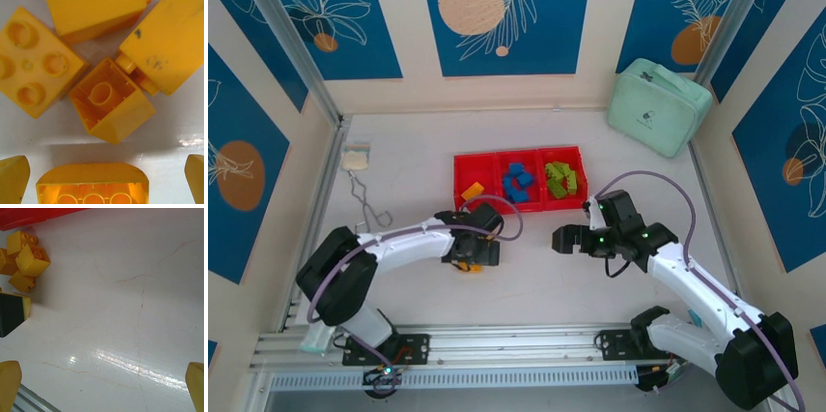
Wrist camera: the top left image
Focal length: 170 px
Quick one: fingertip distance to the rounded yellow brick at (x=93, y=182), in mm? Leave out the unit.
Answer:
14
